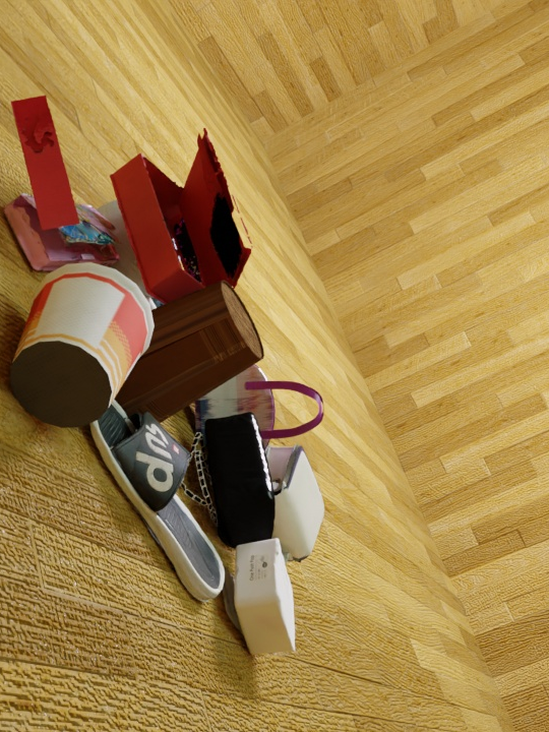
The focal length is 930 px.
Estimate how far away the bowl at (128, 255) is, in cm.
129.2
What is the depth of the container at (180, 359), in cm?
106.9
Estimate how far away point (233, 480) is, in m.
1.128
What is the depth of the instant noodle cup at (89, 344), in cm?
87.9
